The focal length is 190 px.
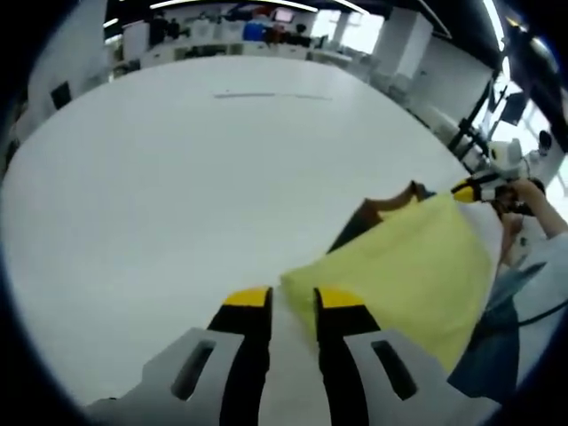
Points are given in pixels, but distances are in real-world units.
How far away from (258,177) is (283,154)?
0.053 metres

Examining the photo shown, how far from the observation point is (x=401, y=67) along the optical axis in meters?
2.529

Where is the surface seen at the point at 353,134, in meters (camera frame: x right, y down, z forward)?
(0.115, -0.136, 0.314)

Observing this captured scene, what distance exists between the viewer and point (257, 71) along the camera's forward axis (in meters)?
0.484

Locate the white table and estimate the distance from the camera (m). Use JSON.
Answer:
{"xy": [177, 177], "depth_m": 0.176}

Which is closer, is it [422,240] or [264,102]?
[422,240]

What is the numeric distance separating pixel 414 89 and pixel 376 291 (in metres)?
4.996

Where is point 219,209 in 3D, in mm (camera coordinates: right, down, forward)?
(-66, 1, 165)

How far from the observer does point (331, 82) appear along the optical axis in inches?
22.11

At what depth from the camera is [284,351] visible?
106 millimetres

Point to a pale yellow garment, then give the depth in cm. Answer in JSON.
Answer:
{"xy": [409, 267], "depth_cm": 16.1}

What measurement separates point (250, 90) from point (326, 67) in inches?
27.14

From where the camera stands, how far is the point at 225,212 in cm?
16.5

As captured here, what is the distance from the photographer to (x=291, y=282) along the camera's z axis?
13.0cm

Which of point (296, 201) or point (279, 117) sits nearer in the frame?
point (296, 201)

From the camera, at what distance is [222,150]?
0.215m

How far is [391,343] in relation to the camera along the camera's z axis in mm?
52

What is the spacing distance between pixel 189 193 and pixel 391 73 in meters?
4.312

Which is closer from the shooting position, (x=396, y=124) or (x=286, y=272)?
(x=286, y=272)
